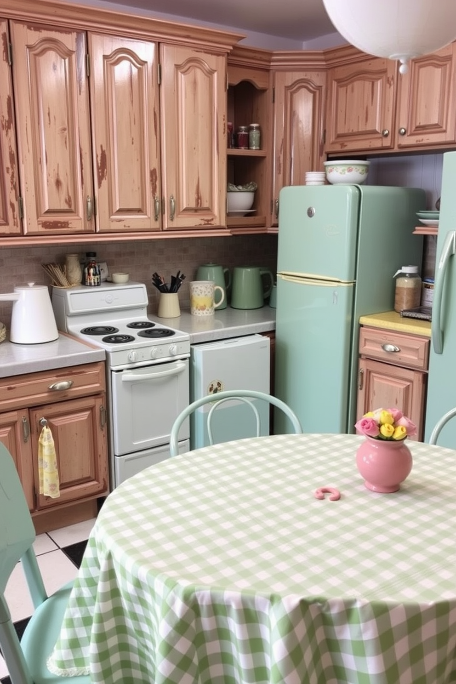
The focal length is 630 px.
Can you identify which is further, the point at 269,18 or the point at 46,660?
the point at 269,18

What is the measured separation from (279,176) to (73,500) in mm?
2087

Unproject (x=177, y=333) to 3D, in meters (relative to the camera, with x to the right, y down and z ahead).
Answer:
(-0.25, -0.04, 3.10)

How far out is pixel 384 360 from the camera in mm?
3141

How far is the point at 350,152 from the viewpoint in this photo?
11.5ft

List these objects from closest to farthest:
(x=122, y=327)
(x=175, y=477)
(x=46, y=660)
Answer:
1. (x=46, y=660)
2. (x=175, y=477)
3. (x=122, y=327)

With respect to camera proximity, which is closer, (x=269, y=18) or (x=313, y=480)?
(x=313, y=480)

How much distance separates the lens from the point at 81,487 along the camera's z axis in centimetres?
290

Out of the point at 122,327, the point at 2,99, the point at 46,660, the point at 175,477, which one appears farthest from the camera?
the point at 122,327

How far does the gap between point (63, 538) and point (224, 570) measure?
1825 millimetres

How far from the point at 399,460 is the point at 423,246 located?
7.30 feet

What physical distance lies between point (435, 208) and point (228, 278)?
1270 millimetres

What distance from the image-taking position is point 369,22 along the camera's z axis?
1.30 metres

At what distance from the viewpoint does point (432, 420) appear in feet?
9.68

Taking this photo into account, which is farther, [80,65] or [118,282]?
[118,282]

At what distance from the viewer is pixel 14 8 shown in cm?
261

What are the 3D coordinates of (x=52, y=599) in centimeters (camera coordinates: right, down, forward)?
(-45, 66, 162)

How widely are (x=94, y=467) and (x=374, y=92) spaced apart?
237 centimetres

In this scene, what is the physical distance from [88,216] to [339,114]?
5.05 feet

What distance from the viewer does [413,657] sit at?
1.16 metres

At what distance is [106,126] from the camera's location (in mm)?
2963

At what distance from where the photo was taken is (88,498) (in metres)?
2.94

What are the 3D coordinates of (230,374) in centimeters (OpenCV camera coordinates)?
(1, 17, 320)
